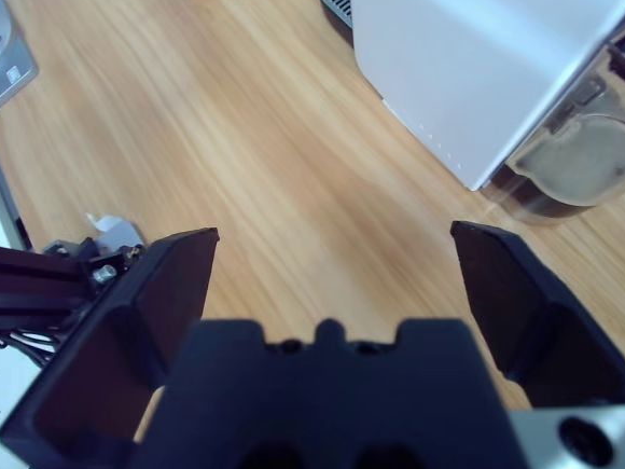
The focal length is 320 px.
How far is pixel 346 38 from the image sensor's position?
33.9 centimetres

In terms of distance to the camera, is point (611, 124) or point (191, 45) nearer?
point (611, 124)

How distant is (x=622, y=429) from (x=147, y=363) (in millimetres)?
94

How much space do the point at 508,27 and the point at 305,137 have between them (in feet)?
0.652

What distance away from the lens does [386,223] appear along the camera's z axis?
0.939 feet

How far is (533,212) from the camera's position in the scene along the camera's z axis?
0.250m

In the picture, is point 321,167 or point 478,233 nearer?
point 478,233

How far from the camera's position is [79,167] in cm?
36.2

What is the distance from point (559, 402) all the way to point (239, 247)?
27.1 cm

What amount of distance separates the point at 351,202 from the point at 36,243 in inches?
13.24

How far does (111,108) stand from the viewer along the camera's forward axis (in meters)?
0.373

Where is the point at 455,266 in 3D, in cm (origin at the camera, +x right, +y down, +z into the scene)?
(12.2, 2.8, 26.7)

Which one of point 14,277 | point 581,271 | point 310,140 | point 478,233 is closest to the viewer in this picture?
point 478,233

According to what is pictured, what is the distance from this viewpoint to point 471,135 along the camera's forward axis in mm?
224

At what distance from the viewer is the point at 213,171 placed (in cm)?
33.0

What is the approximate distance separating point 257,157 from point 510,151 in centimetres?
22.2

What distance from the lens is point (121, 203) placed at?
0.341 metres

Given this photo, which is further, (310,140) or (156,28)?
(156,28)

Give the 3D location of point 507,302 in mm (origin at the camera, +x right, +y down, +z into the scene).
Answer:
(53, 18, 84)

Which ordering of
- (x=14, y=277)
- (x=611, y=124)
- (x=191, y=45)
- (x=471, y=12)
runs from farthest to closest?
(x=191, y=45) > (x=14, y=277) > (x=471, y=12) > (x=611, y=124)

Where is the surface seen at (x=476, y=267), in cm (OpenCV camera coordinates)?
(5.3, 1.1, 10.1)

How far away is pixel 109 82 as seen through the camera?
0.383m

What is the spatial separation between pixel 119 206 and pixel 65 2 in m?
0.319
